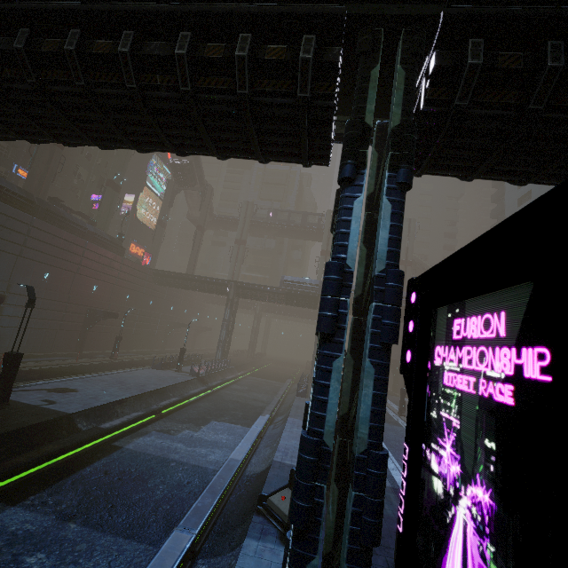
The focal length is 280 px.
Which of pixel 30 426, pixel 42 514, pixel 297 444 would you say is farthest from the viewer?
pixel 297 444

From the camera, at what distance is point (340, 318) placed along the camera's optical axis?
4984mm

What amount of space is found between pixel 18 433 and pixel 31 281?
19916 millimetres

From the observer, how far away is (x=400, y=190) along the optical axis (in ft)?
17.6

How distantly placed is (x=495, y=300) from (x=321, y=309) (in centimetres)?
337

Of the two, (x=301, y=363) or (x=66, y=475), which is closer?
(x=66, y=475)

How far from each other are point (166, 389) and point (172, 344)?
107ft

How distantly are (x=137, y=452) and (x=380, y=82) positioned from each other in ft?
56.5

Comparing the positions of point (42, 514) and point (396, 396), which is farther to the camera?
point (396, 396)

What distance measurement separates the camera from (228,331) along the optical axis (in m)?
41.7

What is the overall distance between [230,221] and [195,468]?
165ft

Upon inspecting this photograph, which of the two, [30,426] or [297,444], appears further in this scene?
[297,444]

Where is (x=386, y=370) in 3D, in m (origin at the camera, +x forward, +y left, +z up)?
(4.76, -1.72, -1.45)

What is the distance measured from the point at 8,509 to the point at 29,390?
9.69 m

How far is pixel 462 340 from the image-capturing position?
2.12 meters

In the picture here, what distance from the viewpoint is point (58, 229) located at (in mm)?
27234

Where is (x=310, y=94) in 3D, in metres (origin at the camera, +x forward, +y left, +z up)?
(6.12, -0.56, 4.08)

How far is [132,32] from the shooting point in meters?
6.24

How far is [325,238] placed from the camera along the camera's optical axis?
52.6 metres

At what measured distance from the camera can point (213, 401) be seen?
24.7 metres

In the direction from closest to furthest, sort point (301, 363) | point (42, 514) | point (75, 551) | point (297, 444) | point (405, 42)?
point (405, 42) < point (75, 551) < point (42, 514) < point (297, 444) < point (301, 363)

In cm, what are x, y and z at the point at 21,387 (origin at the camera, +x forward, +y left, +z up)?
(1633, 1508, -594)

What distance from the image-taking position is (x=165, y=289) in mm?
47438
